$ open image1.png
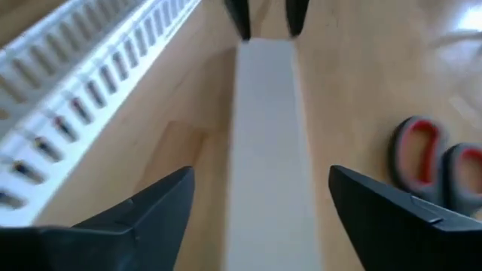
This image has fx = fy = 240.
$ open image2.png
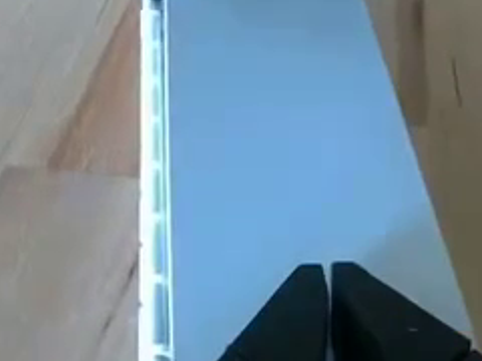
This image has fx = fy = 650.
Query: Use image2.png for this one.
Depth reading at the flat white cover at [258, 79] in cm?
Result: 13.8 centimetres from the camera.
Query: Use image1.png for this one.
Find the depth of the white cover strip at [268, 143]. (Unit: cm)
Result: Roughly 16.8 centimetres from the viewpoint.
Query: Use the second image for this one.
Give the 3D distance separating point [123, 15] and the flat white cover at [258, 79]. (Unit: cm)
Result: About 12.7 centimetres apart.
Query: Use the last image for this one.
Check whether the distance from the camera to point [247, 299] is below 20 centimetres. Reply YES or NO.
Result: YES
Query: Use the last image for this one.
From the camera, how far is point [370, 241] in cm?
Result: About 11.5 centimetres from the camera.
